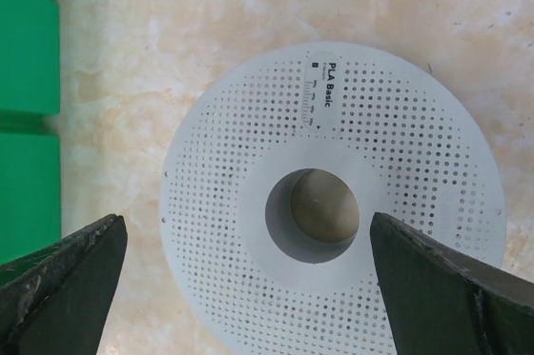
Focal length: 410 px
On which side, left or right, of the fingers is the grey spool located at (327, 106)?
right
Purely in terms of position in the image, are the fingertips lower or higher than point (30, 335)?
Higher.
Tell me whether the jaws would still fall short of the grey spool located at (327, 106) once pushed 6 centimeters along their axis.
Yes.
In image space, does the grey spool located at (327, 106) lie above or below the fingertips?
Above.
